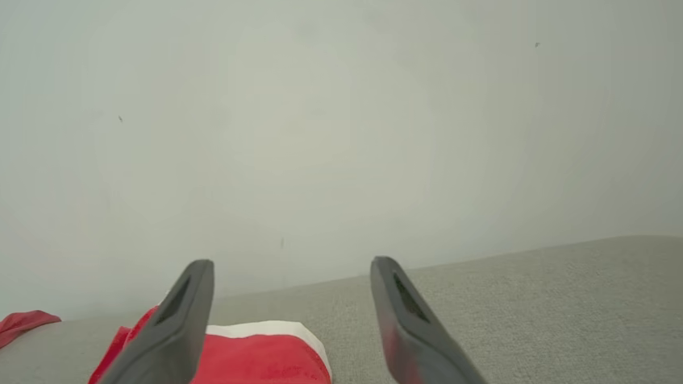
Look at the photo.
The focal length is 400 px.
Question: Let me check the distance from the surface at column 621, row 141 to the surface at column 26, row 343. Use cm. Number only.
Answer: 82.6

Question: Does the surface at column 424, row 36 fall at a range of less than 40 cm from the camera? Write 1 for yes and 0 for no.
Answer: 0

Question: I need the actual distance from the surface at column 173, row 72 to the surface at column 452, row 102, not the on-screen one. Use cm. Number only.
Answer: 38.6

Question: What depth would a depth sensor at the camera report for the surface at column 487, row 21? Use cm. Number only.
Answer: 53.2

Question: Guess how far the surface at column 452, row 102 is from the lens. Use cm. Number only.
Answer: 55.5

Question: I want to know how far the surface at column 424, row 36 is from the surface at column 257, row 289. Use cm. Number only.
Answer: 44.0

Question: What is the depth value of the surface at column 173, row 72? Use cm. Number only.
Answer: 57.7

